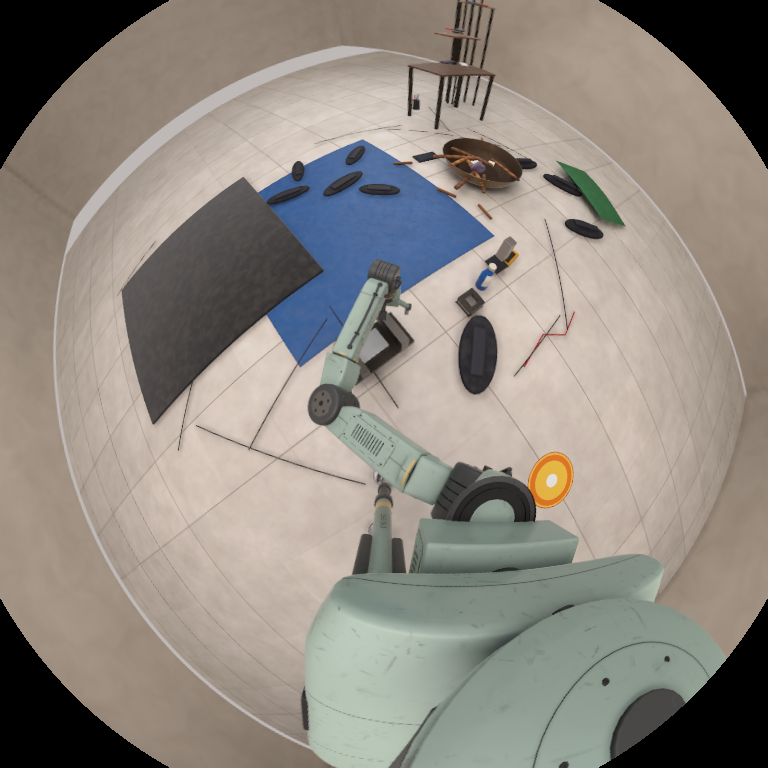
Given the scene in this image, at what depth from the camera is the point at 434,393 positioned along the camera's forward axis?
108.7cm

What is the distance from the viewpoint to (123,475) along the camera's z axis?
3.524 ft

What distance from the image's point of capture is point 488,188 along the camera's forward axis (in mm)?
1240

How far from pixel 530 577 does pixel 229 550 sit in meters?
1.424

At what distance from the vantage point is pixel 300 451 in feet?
3.518

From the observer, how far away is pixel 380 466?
0.466 meters

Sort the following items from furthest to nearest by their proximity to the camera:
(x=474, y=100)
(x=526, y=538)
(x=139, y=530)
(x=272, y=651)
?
(x=474, y=100)
(x=139, y=530)
(x=272, y=651)
(x=526, y=538)

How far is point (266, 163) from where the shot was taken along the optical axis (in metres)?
1.345

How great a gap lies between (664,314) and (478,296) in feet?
5.357

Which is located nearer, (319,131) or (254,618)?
(254,618)

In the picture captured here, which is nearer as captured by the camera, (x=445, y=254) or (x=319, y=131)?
(x=445, y=254)

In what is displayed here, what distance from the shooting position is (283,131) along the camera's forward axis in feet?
4.646

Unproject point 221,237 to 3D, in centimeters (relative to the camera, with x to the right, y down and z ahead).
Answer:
(-99.2, -89.4, 123.2)

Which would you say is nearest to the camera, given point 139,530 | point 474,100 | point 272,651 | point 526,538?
point 526,538

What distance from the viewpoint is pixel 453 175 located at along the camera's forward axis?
1.259 m

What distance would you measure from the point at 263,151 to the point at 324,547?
270.4cm

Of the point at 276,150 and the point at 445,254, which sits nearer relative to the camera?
the point at 445,254

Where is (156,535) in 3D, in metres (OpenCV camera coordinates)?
(-1.417, 0.944, 1.019)

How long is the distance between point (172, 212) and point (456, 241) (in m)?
2.205

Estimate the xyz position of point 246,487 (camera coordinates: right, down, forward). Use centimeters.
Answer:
(-64.0, 48.2, 105.6)

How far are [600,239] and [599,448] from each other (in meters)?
1.374

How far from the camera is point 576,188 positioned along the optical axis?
121.2 cm

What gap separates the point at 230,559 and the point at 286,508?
511mm
